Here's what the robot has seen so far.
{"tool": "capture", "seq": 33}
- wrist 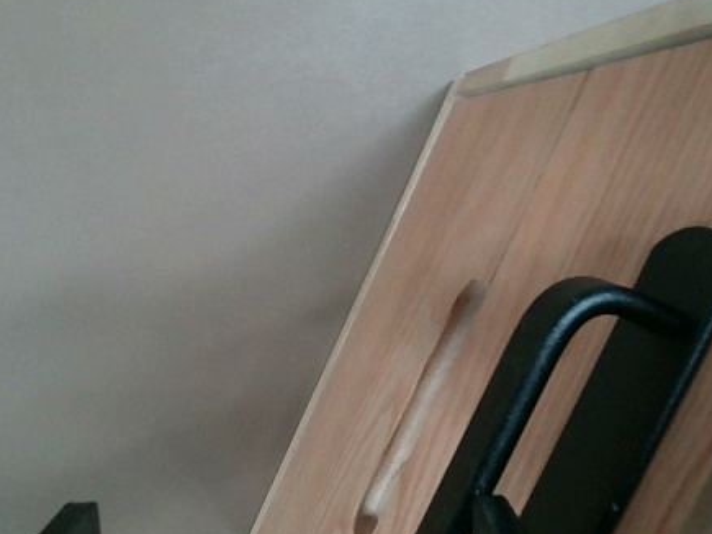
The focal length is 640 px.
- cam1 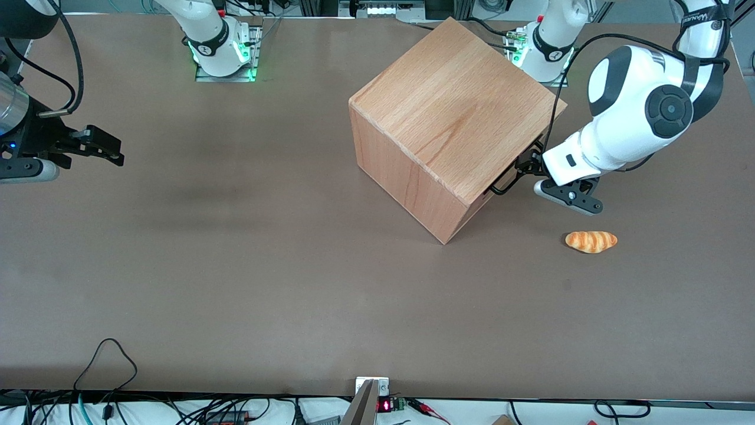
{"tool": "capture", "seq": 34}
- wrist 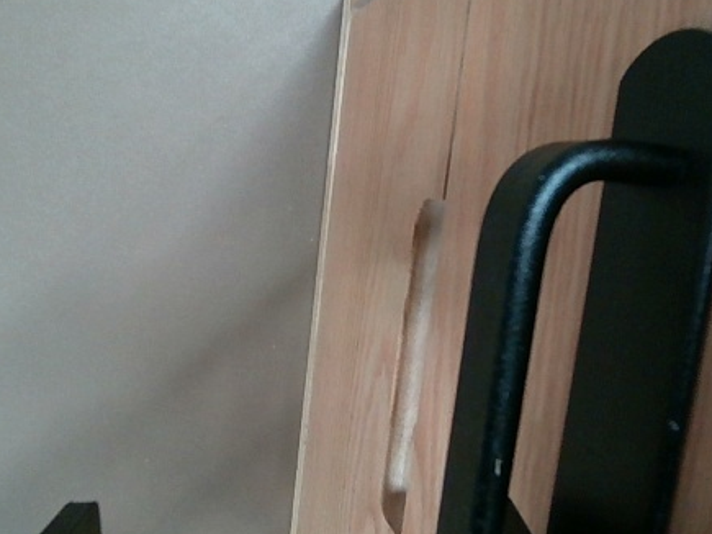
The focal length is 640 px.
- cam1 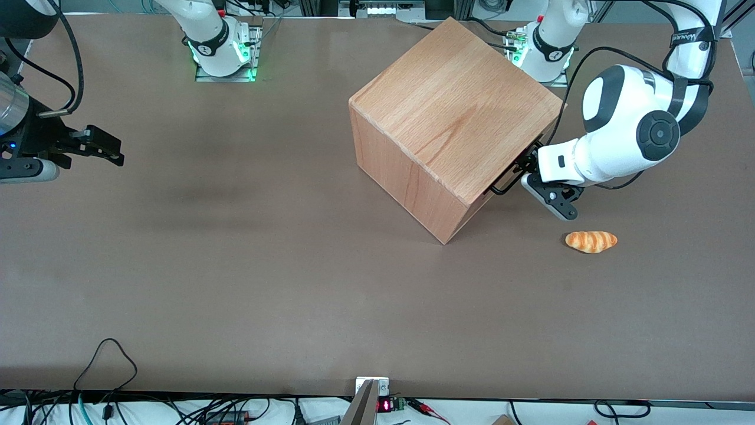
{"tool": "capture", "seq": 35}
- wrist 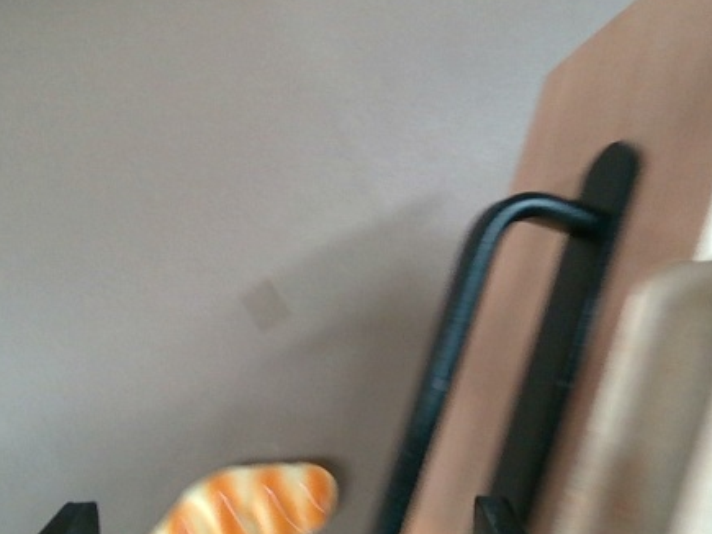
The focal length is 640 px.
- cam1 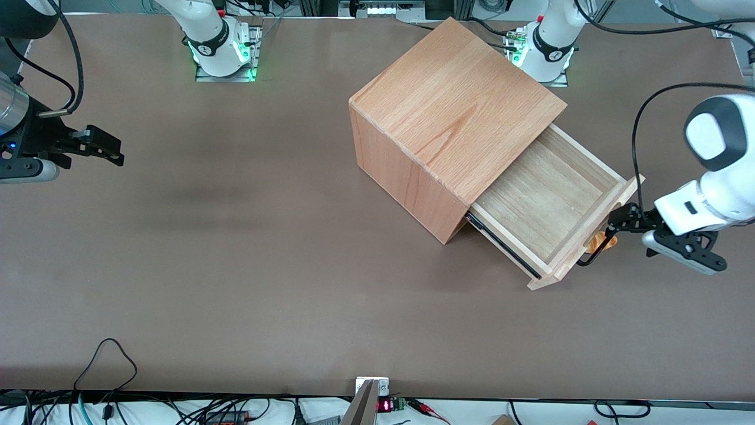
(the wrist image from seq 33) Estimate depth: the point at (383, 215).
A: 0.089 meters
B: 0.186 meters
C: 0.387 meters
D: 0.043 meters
C
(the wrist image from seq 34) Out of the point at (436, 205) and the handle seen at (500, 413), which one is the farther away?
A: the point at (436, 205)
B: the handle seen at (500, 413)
A
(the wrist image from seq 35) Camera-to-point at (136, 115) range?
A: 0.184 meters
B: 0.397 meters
B
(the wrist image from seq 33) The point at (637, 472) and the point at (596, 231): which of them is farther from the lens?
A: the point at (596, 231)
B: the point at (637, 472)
A
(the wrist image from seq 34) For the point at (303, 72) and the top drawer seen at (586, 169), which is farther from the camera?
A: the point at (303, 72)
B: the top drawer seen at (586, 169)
A
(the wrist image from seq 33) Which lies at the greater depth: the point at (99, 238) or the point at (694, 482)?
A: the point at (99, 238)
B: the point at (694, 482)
A
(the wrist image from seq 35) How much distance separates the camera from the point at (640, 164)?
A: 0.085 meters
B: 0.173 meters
B
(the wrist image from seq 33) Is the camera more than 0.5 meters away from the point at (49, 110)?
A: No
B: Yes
A
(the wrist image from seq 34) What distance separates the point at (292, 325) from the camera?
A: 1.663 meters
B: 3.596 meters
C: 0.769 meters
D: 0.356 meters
D
